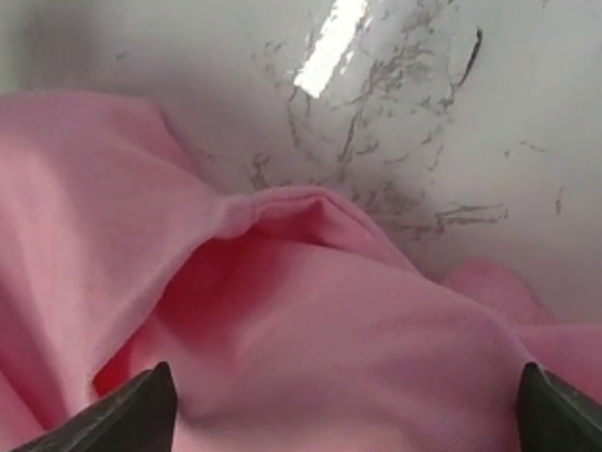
> From the camera, how far is the point at (410,258)?
199 millimetres from the camera.
> I need to know: is the point at (150,216) nearer the camera than the point at (112,433) is?
No.
> Depth estimate for the point at (29,127), please.
It's about 191 millimetres away.
> Checking: how far is the point at (245,383) from my camera right now?
Roughly 161 millimetres from the viewpoint.
> Please estimate how far the point at (245,383) lies from the point at (29,127).
I'd say 85 millimetres.
